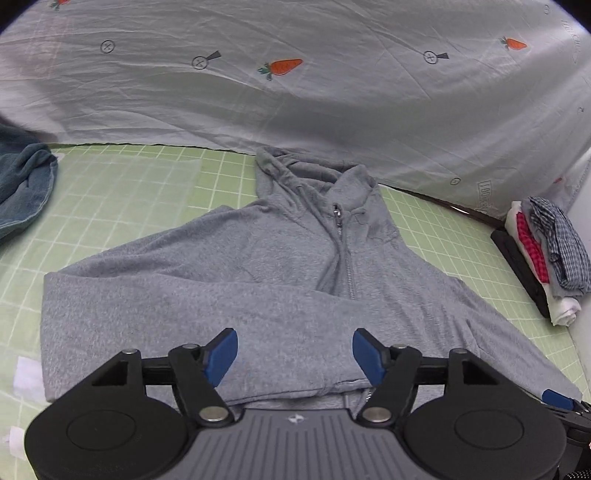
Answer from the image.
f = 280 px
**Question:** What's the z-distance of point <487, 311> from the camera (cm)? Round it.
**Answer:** 40 centimeters

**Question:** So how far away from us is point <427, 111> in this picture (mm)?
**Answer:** 429 millimeters

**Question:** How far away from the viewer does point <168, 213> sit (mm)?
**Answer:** 327 millimeters

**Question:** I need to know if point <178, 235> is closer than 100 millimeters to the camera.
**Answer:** no

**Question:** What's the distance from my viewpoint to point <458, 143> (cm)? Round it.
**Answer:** 48 centimeters

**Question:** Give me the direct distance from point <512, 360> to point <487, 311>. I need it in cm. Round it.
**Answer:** 10 centimeters

